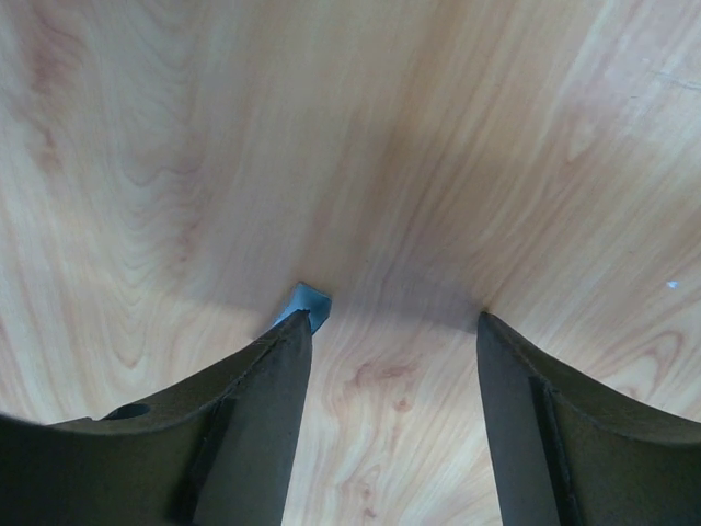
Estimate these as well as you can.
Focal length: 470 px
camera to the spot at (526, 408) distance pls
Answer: ~9.2 centimeters
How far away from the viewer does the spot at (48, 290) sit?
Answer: ~17.0 centimeters
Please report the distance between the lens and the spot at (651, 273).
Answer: ~12.5 centimeters
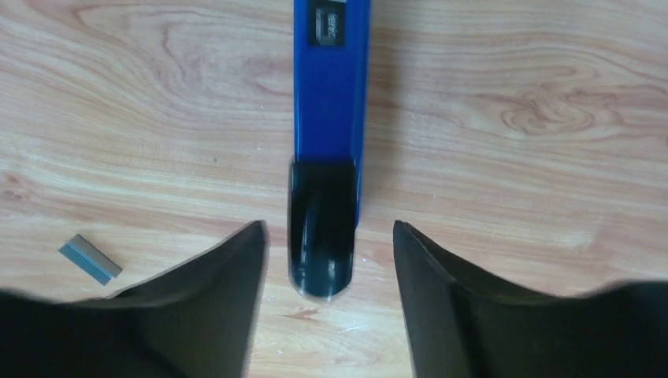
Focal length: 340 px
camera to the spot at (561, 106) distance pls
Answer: ~16.5 centimeters
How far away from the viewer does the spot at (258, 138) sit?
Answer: ~17.8 centimeters
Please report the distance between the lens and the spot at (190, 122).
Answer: ~17.6 centimeters
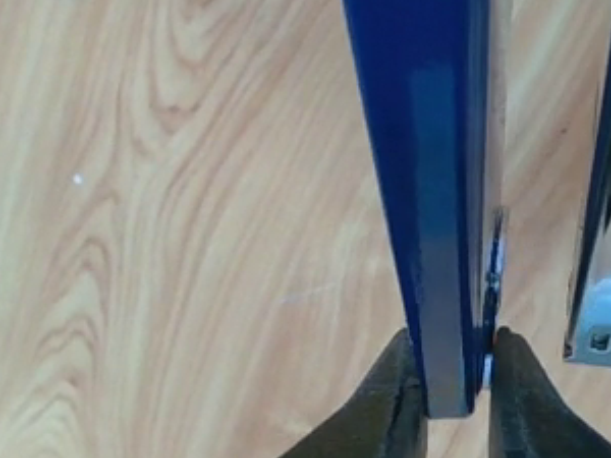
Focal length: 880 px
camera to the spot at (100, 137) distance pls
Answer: ~28.2 centimeters
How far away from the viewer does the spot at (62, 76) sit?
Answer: ~28.1 centimeters
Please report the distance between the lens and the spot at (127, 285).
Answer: ~29.5 centimeters
